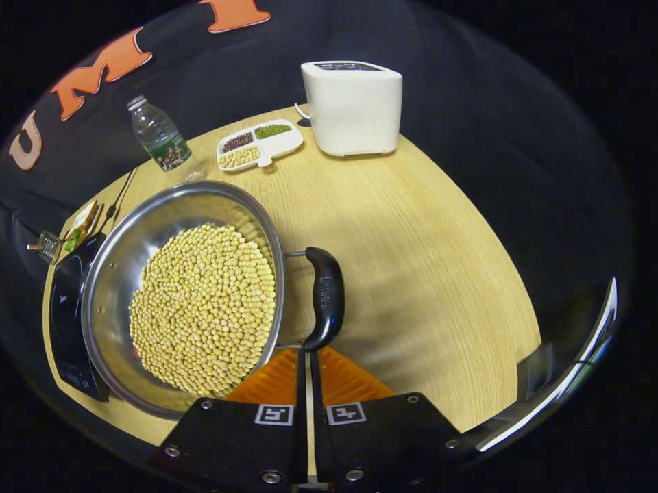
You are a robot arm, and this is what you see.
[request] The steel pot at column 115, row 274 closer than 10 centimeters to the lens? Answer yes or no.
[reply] no
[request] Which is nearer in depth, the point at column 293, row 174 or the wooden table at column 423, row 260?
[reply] the wooden table at column 423, row 260
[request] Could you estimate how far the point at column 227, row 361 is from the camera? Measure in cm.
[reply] around 15.1 centimeters
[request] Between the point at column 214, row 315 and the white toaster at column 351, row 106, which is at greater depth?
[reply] the white toaster at column 351, row 106
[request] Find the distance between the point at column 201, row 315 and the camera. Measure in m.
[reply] around 0.175 meters
